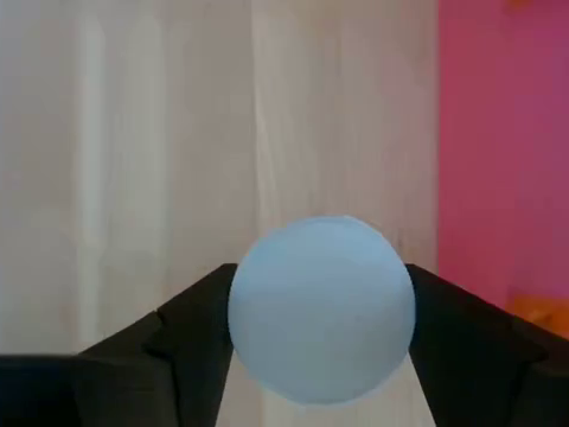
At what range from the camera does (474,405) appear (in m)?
0.069

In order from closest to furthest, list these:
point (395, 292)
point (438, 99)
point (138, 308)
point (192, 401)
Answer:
1. point (192, 401)
2. point (395, 292)
3. point (138, 308)
4. point (438, 99)

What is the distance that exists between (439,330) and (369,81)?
16.1 cm

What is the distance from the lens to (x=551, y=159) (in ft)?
0.690

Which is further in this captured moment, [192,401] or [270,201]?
[270,201]

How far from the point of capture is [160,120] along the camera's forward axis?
20.1 cm

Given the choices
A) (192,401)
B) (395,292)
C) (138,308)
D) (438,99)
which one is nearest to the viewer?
(192,401)

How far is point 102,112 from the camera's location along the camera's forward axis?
20.0 centimetres

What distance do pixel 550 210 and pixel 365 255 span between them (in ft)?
0.556

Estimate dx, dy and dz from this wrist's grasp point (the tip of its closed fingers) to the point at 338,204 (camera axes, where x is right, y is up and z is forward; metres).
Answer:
(0.022, 0.025, 0.092)

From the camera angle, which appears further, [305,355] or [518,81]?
[518,81]

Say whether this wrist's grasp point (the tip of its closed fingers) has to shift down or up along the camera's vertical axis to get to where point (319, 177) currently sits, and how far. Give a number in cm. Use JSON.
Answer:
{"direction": "up", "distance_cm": 3.9}

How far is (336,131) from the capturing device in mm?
206

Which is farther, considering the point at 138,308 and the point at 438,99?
the point at 438,99

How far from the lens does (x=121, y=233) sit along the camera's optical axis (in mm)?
194

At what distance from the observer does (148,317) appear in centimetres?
7.3

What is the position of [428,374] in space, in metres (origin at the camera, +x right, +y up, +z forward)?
(0.032, -0.036, 0.086)

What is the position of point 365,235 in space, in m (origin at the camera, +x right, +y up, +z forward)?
(0.019, -0.005, 0.091)

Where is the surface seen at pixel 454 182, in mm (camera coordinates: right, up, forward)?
(90, 17, 206)

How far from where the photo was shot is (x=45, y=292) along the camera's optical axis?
0.617 feet

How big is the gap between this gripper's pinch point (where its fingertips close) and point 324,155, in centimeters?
10.8

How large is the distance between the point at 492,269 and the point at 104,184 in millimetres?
207

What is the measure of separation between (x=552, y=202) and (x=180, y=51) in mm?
215

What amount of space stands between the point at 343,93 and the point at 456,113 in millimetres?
63

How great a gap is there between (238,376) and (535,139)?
0.201m

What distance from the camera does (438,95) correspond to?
211 mm

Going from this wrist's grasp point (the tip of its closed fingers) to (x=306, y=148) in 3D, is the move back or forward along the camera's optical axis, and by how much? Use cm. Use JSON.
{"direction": "forward", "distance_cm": 9.4}
